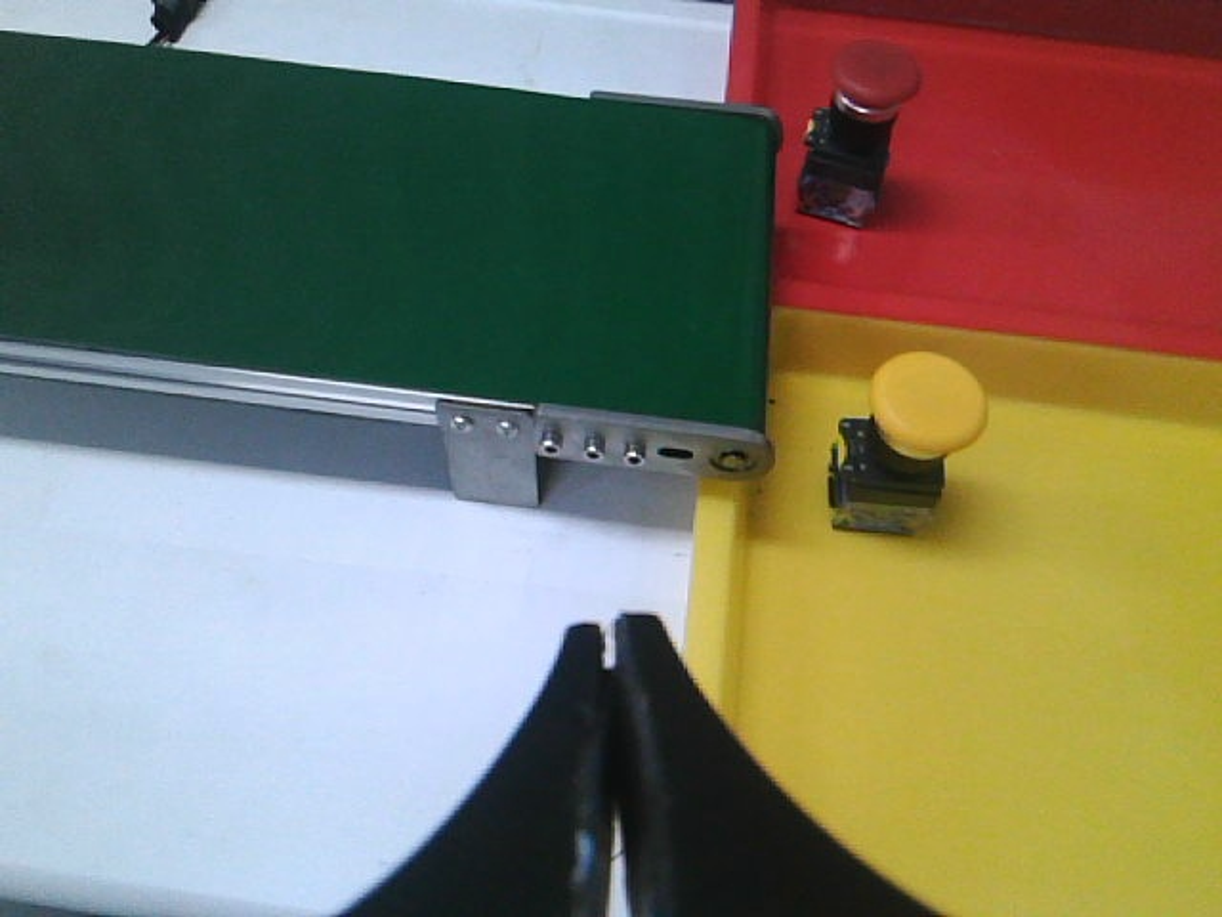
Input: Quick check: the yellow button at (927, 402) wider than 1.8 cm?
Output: Yes.
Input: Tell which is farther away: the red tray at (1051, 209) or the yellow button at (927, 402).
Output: The red tray is further.
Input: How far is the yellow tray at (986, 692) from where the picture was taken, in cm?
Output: Estimated at 33.5 cm.
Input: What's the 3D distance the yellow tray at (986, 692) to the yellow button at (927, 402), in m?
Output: My estimate is 0.109 m.
